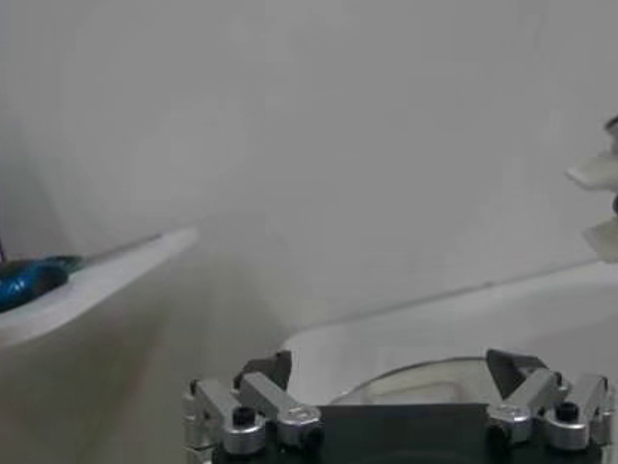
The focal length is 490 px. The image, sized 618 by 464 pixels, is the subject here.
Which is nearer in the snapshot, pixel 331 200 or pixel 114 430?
pixel 331 200

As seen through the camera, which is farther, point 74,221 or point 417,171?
point 74,221

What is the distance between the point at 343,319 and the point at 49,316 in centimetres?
44.3

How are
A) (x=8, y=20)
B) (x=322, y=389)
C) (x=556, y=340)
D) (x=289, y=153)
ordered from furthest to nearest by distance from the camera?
(x=8, y=20) → (x=289, y=153) → (x=322, y=389) → (x=556, y=340)

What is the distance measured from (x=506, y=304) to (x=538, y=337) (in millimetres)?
108

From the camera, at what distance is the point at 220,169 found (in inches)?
29.99

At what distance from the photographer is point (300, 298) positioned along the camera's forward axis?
776 mm

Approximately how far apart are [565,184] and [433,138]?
19.8 cm

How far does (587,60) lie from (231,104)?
1.640 ft

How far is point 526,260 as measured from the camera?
27.01 inches

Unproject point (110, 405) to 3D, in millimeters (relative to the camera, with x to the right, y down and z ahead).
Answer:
(-349, 308, 897)

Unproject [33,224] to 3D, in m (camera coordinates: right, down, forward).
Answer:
(-0.452, -0.012, 0.857)

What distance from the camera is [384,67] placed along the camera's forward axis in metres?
0.676

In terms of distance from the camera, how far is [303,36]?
69.3 centimetres

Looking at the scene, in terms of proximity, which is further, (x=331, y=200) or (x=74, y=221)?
(x=74, y=221)

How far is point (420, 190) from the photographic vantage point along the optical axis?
0.699 metres

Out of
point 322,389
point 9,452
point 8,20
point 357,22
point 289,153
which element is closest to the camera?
point 322,389

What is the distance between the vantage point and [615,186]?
339mm

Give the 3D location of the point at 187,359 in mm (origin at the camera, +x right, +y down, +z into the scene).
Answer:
(-202, 215, 843)

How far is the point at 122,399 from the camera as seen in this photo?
0.889 metres

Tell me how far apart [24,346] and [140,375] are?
22.0cm

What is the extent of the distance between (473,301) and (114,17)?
66.3cm

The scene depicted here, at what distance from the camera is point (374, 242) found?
2.395 feet
